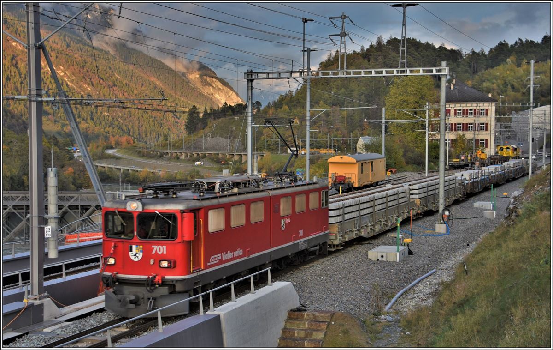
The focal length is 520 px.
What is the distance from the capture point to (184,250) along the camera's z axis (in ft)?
40.2

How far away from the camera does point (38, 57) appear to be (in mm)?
11797

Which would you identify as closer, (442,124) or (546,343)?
(546,343)

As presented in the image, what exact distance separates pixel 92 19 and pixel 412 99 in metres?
47.0

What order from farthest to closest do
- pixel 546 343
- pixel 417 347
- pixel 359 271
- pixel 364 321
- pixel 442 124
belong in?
pixel 442 124 → pixel 359 271 → pixel 364 321 → pixel 417 347 → pixel 546 343

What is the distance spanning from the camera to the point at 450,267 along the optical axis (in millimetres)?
19031

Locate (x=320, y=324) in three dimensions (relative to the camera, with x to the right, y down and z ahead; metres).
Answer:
(1.10, 3.69, 12.91)

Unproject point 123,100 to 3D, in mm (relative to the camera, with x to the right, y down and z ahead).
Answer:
(-4276, -2083, 14602)

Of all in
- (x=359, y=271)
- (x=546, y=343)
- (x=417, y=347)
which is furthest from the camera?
(x=359, y=271)

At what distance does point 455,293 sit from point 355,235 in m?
8.80

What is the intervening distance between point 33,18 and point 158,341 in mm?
7677

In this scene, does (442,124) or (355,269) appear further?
(442,124)

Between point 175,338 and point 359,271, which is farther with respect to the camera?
point 359,271

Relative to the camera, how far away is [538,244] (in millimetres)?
14102

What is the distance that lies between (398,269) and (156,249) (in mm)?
9766

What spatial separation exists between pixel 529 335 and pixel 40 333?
394 inches

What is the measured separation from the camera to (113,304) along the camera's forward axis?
12.2 m

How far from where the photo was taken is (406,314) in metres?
13.9

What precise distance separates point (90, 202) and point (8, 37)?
75.8ft

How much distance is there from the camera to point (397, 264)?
19.5m

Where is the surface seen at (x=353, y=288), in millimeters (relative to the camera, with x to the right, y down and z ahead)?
(2376, 3504, 16156)

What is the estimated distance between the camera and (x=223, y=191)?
14273mm

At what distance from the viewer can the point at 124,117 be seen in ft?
237
